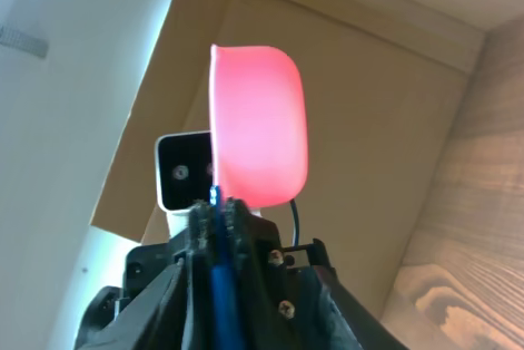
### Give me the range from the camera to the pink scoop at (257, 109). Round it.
I'd say 13 centimetres.

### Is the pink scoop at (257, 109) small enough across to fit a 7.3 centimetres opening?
Yes.

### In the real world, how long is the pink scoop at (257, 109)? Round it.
Around 6 centimetres, longest side.

